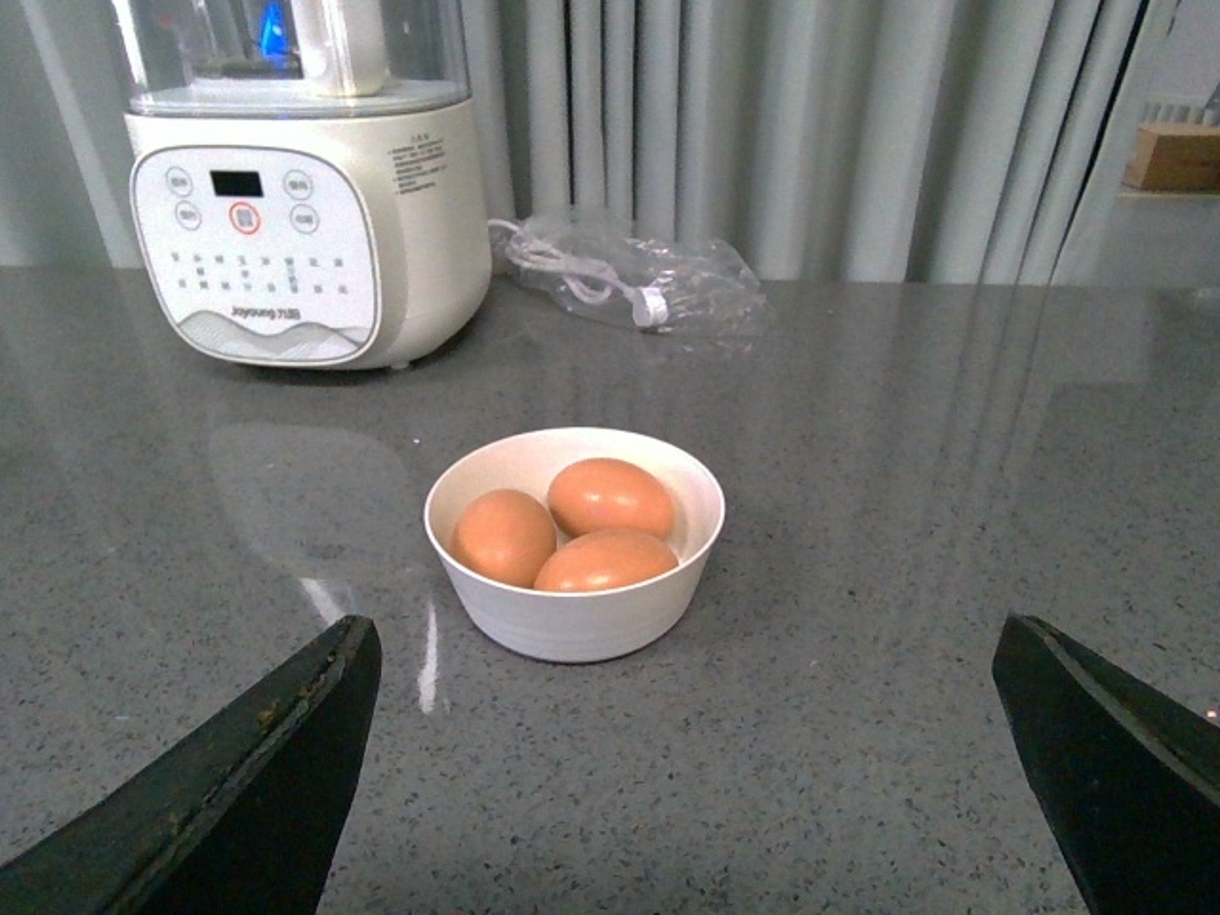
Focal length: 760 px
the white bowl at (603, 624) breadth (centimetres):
10.9
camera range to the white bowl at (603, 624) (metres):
0.273
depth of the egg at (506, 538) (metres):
0.296
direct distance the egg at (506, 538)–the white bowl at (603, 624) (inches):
2.1
